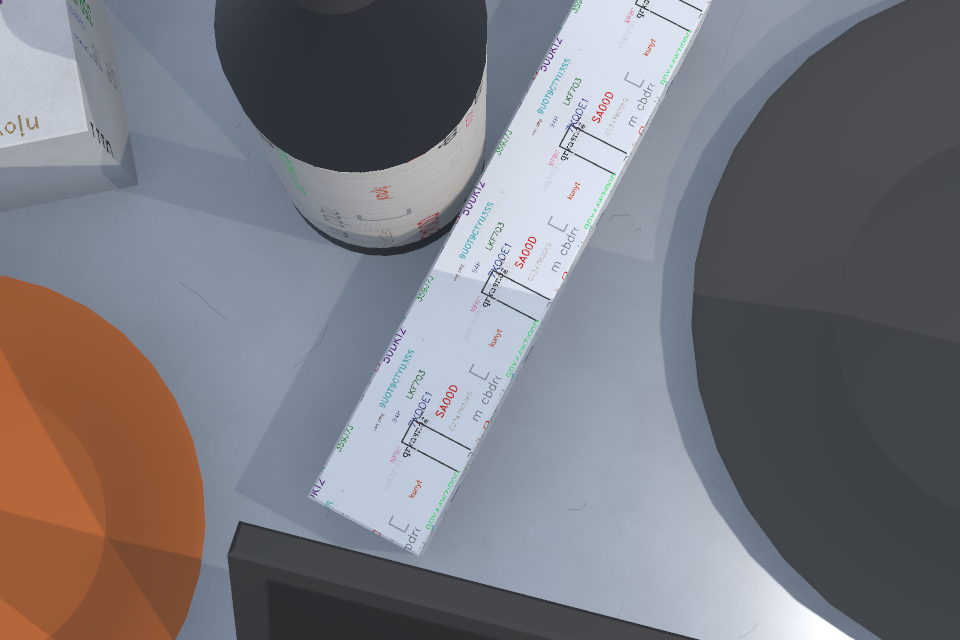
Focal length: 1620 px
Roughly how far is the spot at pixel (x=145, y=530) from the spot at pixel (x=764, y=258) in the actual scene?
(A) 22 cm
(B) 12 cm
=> (A)
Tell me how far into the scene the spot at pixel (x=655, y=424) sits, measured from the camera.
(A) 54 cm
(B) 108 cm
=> (A)
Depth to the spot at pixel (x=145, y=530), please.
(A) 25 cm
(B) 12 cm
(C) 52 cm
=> (C)
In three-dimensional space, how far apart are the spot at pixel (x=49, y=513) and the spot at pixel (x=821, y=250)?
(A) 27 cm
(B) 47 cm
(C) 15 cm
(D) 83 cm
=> (A)
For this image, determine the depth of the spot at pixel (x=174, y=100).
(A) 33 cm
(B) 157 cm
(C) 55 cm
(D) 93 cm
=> (C)
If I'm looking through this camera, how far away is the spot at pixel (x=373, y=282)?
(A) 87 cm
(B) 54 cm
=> (B)
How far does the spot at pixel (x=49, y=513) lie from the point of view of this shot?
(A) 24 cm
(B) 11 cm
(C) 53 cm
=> (C)
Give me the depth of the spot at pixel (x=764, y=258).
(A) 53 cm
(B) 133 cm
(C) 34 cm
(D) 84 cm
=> (A)
